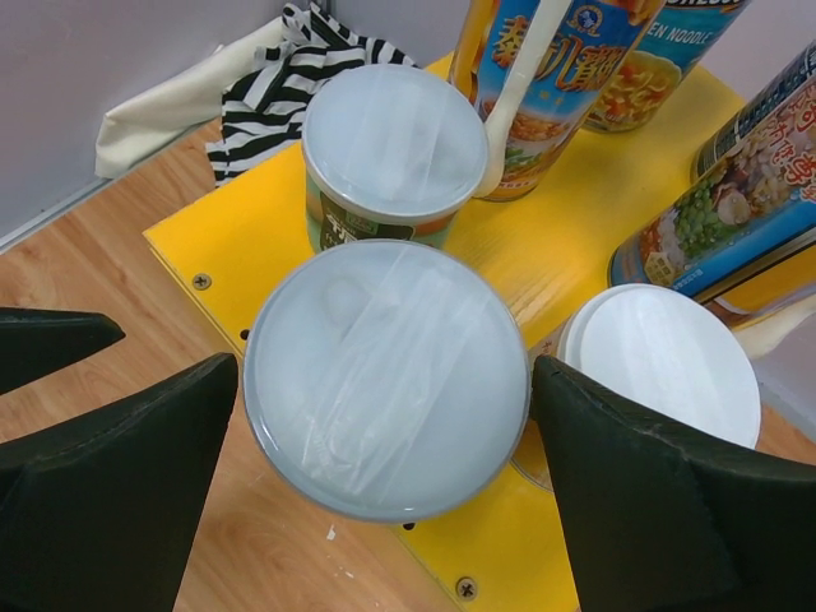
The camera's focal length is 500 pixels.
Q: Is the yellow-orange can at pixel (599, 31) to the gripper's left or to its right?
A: right
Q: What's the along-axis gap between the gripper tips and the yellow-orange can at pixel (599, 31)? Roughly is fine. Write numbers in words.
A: nine centimetres
